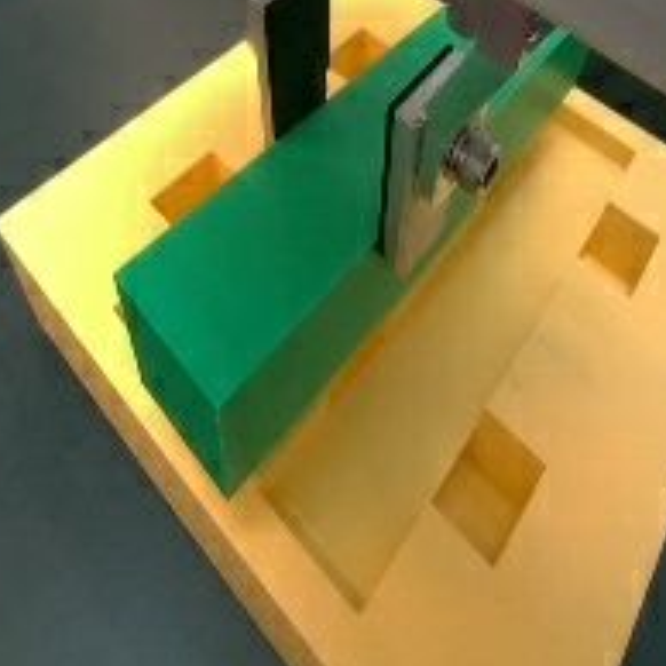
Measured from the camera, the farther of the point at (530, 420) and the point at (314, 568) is the point at (530, 420).
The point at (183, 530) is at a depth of eight inches.
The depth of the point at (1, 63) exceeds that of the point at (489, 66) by eight inches.
